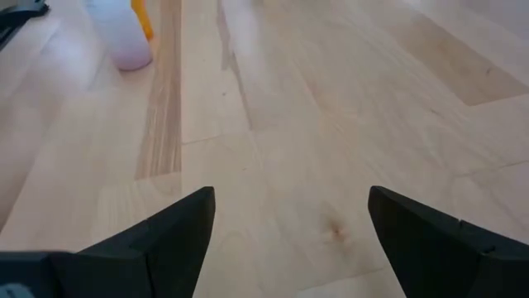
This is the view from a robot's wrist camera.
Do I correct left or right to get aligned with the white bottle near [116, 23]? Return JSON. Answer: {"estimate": "left"}
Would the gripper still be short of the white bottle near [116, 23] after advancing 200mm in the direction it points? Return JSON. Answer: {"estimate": false}
